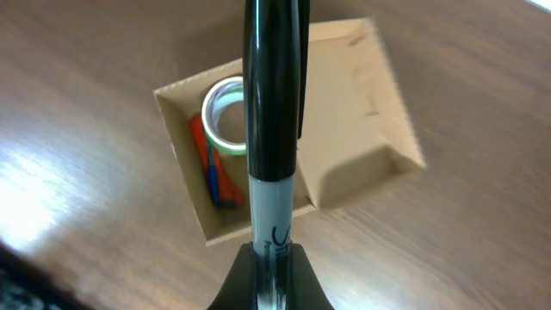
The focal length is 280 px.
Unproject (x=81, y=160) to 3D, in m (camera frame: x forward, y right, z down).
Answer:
(0.434, -0.300, 0.010)

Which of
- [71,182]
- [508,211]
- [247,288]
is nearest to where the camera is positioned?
[247,288]

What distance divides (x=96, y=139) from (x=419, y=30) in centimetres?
52.2

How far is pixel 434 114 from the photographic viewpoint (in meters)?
0.410

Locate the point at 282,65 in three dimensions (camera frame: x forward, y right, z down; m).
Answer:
(0.064, 0.002, -0.020)

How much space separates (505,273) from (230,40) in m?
0.530

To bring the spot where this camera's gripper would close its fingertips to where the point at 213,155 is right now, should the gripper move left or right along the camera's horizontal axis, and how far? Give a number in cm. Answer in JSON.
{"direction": "left", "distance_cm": 8.7}

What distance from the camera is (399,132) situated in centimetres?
39.8

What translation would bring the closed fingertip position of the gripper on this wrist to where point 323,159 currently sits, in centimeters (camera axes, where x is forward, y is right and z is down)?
(32.1, 7.5, -2.7)

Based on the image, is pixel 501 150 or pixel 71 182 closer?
pixel 501 150

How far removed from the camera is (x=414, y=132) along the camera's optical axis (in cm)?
41.1

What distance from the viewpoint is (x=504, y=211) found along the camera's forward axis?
1.311 feet

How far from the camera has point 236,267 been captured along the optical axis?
0.242 ft

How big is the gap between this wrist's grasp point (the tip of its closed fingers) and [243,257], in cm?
1.8

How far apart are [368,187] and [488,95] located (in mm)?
224

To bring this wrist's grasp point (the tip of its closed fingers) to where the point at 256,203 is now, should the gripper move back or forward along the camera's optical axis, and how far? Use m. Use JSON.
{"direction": "back", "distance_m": 0.017}

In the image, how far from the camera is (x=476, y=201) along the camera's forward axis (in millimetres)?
402

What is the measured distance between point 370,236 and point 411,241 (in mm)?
59

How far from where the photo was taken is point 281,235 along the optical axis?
80 mm

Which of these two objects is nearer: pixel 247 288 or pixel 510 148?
pixel 247 288

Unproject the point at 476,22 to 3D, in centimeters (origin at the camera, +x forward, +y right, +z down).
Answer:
(41.2, 30.3, -19.6)

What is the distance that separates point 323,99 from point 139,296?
1.342 ft

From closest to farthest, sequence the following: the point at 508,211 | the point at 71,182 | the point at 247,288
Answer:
the point at 247,288, the point at 508,211, the point at 71,182

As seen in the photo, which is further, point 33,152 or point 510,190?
point 33,152

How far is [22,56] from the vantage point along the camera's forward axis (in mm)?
445

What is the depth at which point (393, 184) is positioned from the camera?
0.409 m

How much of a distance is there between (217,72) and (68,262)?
37.9cm
